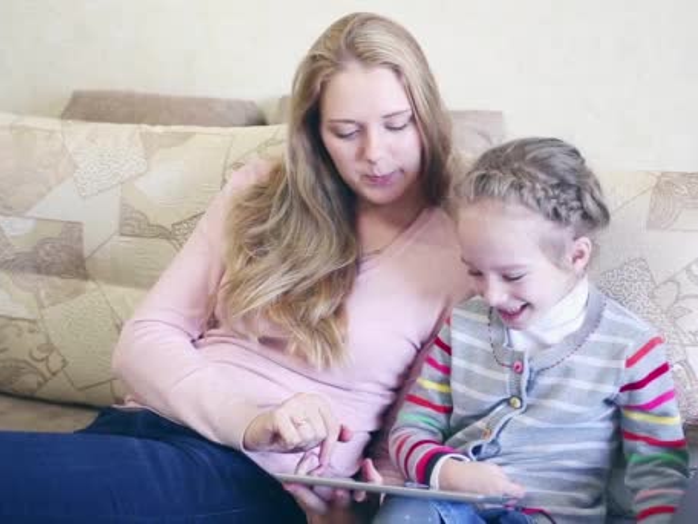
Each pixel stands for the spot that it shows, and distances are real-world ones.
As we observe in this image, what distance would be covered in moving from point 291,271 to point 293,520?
0.34m

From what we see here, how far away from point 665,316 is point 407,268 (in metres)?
0.36

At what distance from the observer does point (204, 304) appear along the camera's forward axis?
127cm

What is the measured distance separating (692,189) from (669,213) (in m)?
0.05

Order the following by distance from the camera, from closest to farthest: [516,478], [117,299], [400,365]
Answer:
[516,478] < [400,365] < [117,299]

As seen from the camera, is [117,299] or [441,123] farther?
[117,299]

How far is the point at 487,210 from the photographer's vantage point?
0.96 metres

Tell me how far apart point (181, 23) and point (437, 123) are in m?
0.87

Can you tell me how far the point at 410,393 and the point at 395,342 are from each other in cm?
9

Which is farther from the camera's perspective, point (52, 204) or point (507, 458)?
point (52, 204)

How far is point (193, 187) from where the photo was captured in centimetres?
147

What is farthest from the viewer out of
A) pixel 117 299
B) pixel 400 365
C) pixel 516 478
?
pixel 117 299

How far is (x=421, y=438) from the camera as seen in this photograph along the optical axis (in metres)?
1.04

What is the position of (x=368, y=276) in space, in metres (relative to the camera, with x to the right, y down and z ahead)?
(0.03, 0.02, 1.20)

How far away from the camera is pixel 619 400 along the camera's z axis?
38.7 inches

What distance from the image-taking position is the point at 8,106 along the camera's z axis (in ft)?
6.77

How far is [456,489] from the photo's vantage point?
95cm

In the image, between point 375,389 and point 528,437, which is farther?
point 375,389

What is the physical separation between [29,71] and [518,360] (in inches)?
59.8

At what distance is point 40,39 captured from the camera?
1.98m

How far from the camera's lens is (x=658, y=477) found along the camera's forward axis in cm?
93

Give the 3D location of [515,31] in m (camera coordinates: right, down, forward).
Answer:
(0.30, -0.41, 1.49)

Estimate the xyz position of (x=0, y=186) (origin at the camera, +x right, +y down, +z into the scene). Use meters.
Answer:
(-0.66, -0.14, 1.58)
